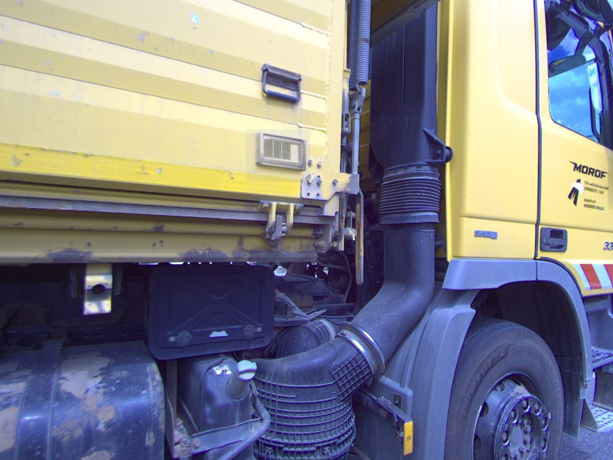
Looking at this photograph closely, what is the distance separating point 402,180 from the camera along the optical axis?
5.26ft

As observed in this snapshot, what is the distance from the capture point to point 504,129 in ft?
5.09

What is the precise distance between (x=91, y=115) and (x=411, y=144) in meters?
1.23

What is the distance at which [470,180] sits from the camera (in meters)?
1.44

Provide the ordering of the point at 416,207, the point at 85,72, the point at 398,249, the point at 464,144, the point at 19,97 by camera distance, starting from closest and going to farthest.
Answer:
the point at 19,97 < the point at 85,72 < the point at 464,144 < the point at 416,207 < the point at 398,249

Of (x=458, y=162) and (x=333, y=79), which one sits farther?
(x=458, y=162)

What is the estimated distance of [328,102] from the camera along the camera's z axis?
4.06 ft

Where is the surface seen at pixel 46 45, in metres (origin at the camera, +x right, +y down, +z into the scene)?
(-0.75, -0.51, 1.11)

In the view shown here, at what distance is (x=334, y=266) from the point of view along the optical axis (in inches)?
103

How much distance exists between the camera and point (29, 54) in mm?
1083

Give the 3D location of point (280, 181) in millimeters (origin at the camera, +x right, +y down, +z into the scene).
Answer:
(-103, -184, 1502)

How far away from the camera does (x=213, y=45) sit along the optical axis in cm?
106

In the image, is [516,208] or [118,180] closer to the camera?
[118,180]

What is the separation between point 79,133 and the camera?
3.84ft

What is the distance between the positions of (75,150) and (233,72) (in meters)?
0.53

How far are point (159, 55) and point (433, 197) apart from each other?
113 centimetres

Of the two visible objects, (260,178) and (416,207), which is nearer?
(260,178)

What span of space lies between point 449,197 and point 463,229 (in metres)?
0.15

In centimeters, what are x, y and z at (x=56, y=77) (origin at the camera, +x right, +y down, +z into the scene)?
(-74, -43, 114)

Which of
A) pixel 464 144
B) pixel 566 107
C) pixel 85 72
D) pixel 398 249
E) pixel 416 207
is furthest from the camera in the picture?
pixel 566 107

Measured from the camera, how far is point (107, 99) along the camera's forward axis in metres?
1.20

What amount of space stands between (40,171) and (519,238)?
5.95 feet

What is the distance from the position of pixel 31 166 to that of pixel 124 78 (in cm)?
38
